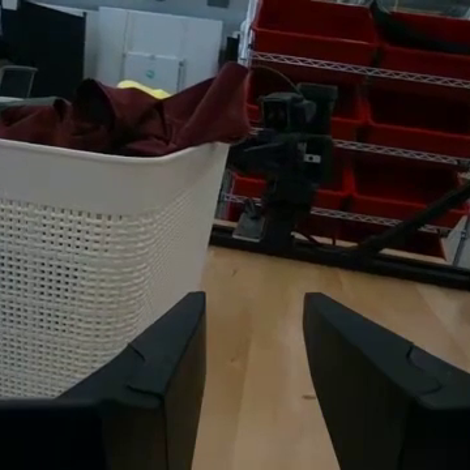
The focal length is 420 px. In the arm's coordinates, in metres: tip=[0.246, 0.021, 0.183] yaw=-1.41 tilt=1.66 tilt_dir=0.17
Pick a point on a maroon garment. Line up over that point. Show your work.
Maroon garment: at (116, 122)
Spot straight below the gripper: below the image
Offset right in the image: about -0.085 m
Offset up in the image: about 0.189 m
Image right, in the arm's axes = (cos(yaw), sin(yaw)) = (cos(-1.41), sin(-1.41)) = (0.160, -0.987)
Image up, in the arm's axes = (-sin(yaw), cos(yaw)) = (0.987, 0.160)
Move = offset right * image right + offset up * image up = -0.085 * (0.160, -0.987) + 0.189 * (0.987, 0.160) = (0.173, 0.114) m
New position = tip + move = (0.246, 0.021) + (0.173, 0.114) = (0.419, 0.135) m
Length of the move = sqrt(0.173^2 + 0.114^2) = 0.207 m
Already lined up (within 0.02 m)? 0.207 >= 0.02, so no
